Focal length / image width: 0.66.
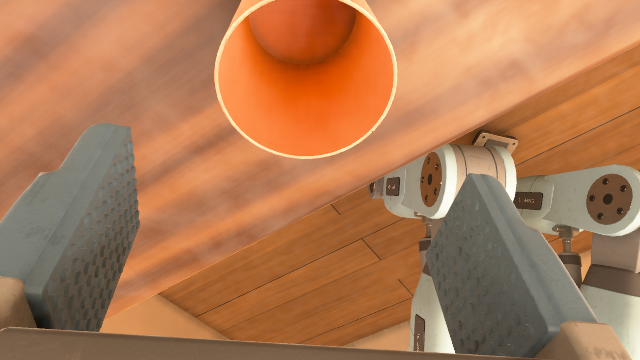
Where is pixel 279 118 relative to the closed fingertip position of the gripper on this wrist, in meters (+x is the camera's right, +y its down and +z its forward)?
(-0.015, -0.038, 0.089)

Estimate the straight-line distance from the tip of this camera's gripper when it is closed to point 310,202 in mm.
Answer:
226

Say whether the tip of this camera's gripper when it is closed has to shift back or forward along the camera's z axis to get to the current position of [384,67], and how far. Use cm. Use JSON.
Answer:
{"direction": "forward", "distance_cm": 6.2}

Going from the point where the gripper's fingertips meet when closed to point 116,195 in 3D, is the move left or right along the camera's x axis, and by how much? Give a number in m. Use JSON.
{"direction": "left", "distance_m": 0.044}

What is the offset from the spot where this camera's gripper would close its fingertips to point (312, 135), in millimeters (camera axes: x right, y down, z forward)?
(3, -28, 83)

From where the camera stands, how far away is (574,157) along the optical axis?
1296 mm

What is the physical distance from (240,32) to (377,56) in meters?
0.074

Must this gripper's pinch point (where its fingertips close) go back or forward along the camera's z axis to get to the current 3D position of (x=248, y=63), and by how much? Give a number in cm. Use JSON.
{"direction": "forward", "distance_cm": 9.9}

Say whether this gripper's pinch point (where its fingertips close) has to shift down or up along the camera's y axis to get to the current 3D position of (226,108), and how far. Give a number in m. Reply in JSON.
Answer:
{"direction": "up", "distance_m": 0.037}

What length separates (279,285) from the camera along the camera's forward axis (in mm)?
1617

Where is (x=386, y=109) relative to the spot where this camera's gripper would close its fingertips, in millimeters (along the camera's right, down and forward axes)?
(36, -37, 57)

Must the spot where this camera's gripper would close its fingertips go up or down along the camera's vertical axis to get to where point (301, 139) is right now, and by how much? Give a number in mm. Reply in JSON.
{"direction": "up", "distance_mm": 26}

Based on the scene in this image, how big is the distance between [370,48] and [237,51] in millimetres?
68

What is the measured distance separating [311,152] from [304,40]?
0.091 m

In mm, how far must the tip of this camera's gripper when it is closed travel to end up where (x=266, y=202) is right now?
226

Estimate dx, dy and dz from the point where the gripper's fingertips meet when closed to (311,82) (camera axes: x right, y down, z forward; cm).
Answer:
(0.1, -6.4, 12.2)

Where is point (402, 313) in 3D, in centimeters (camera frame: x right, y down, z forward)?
(34.3, 55.5, 177.9)

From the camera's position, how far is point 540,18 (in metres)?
0.268

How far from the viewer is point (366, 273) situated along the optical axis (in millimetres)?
1598

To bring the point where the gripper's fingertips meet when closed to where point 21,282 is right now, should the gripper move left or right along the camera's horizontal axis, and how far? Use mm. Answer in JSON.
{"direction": "left", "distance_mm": 43}
